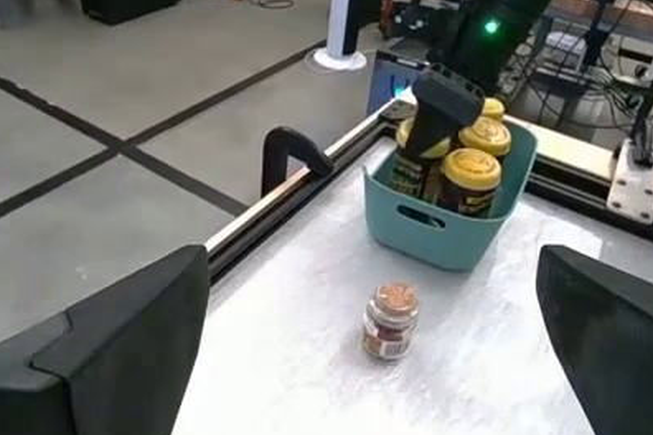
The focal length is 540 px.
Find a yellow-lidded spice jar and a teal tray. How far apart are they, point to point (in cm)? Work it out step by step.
Yellow-lidded spice jar: at (470, 172), depth: about 47.4 cm
Teal tray: at (431, 233), depth: about 49.6 cm
Gap across the image: about 6.4 cm
Depth gap = 49.6 - 47.4 = 2.2 cm
Total distance = sqrt(gap across the image^2 + depth gap^2) = sqrt(6.4^2 + 2.2^2) = 6.8 cm
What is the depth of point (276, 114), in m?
2.516
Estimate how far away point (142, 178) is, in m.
2.004
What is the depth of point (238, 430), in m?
0.374
